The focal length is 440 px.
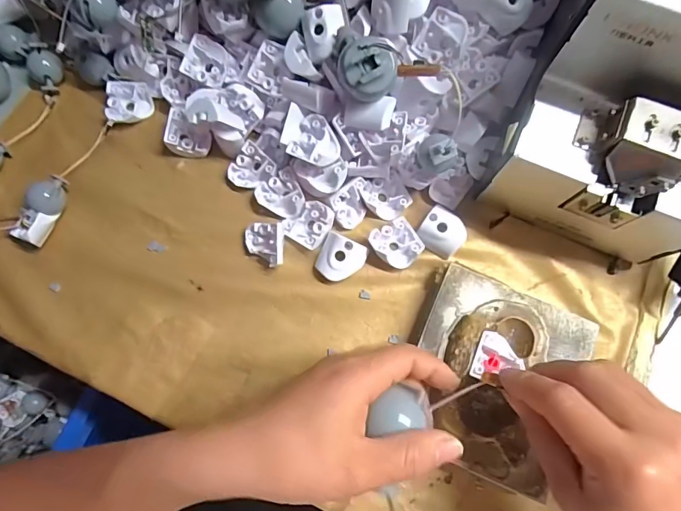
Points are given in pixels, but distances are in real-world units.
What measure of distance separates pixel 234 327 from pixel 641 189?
0.264 meters

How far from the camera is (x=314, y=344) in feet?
0.980

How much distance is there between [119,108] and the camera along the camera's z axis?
0.339 m

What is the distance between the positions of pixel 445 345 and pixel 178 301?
18.4 cm

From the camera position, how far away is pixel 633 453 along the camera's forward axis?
171 mm

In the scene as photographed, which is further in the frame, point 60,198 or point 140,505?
point 60,198

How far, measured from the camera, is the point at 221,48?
0.330m

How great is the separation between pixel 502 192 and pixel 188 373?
250mm

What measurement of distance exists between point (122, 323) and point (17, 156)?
162 millimetres

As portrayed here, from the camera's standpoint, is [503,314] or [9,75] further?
[9,75]

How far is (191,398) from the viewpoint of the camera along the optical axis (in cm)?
29.1

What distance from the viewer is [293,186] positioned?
12.30 inches

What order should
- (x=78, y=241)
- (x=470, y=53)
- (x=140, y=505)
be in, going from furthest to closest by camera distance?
(x=78, y=241)
(x=470, y=53)
(x=140, y=505)

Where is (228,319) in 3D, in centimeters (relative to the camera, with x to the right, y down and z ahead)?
(-7.8, 4.4, 30.3)

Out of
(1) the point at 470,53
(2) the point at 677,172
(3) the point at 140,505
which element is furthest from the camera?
(1) the point at 470,53

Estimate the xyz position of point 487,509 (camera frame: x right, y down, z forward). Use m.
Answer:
(0.093, 0.161, 0.275)

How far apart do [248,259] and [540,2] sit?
267 millimetres

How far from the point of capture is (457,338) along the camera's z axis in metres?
0.272

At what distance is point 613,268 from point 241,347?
10.70 inches

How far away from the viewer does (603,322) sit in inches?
11.88

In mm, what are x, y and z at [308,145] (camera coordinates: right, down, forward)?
(-22, -76, 300)

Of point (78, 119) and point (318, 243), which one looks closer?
point (318, 243)

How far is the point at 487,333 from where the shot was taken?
0.272 meters
